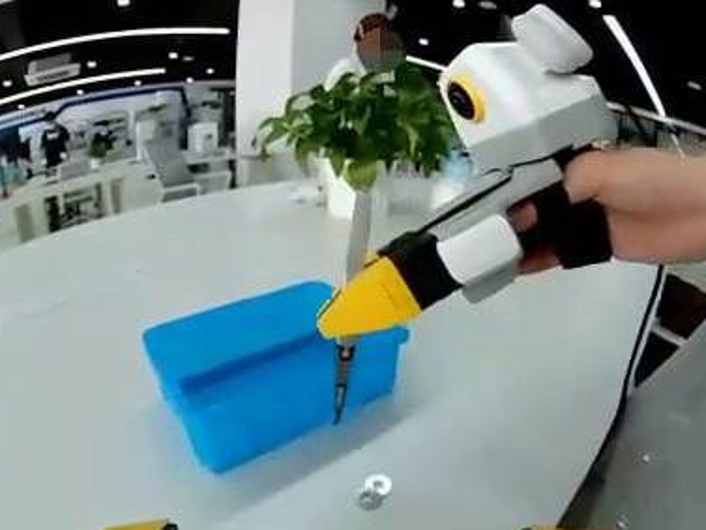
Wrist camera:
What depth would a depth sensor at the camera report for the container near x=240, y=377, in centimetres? Estimated at 29.9cm.
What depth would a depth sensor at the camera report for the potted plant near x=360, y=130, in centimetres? Close to 67.7cm.
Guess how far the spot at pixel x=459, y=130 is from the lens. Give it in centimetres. The camera is 21.4cm from the spot at pixel x=459, y=130.
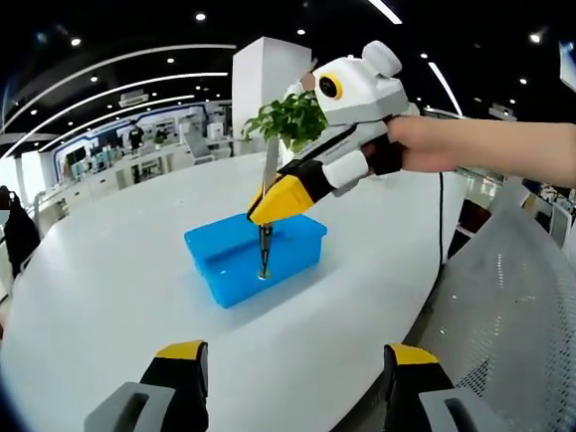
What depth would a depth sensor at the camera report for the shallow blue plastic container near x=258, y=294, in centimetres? Estimated at 24.2cm.
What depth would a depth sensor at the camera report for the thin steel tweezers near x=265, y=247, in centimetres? Close to 17.9cm.
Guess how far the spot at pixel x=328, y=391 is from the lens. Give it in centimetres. The camera is 12.9cm from the spot at pixel x=328, y=391.
